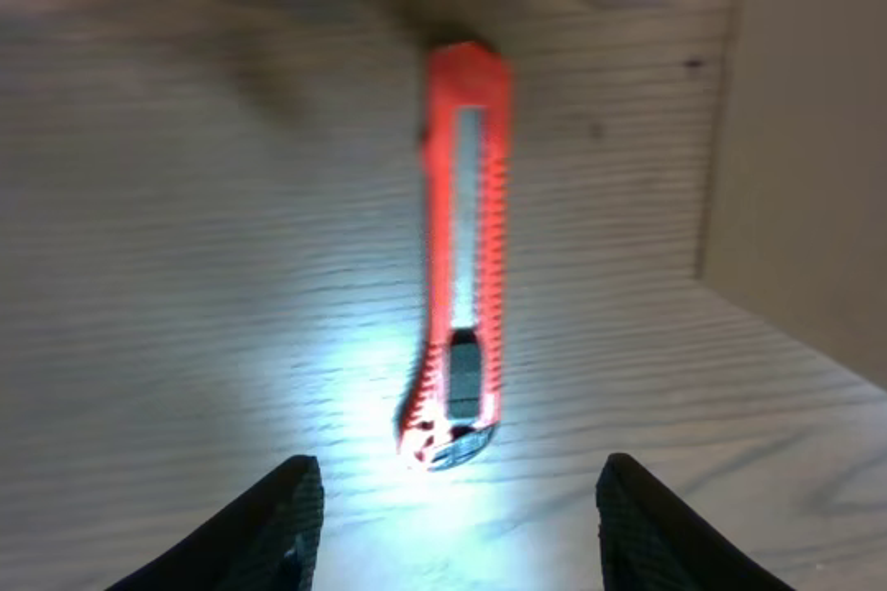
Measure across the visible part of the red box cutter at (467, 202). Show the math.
Actual size ~ 14.5 cm
Edges: (446, 467), (480, 45)
Size in pixels = sqrt((480 - 446)**2 + (467 - 45)**2) = 423 px
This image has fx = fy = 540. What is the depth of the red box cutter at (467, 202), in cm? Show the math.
Distance from the camera = focal length * actual size / size in pixels = 540 * 14.5 / 423 = 18.5 cm
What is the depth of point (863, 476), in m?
0.264
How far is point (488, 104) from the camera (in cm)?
15.7
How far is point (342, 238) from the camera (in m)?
0.173
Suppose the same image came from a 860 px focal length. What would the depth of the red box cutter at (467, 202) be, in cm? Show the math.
Distance from the camera = focal length * actual size / size in pixels = 860 * 14.5 / 423 = 29.5 cm
